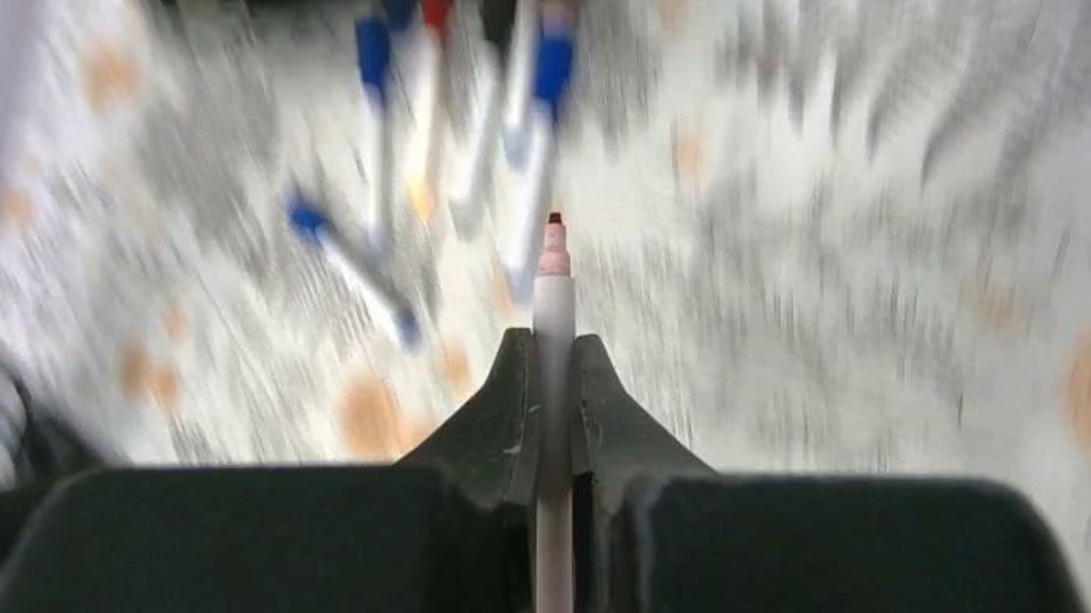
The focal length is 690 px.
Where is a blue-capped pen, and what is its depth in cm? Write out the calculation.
Position in the image: (555, 48)
Opposite edges: (515, 298), (562, 5)
Size in pixels = √((562 − 515)² + (298 − 5)²) = 297 px
Physical size ≈ 11.7 cm
Distance from the camera = focal length × physical size / size in pixels = 690 × 11.7 / 297 = 27.2 cm
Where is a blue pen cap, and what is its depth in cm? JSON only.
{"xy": [371, 32], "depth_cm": 32.3}
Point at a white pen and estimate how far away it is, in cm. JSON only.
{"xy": [386, 304], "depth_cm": 31.1}
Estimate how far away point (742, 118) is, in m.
0.231
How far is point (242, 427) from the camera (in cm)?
36.2
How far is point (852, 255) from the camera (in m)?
0.211
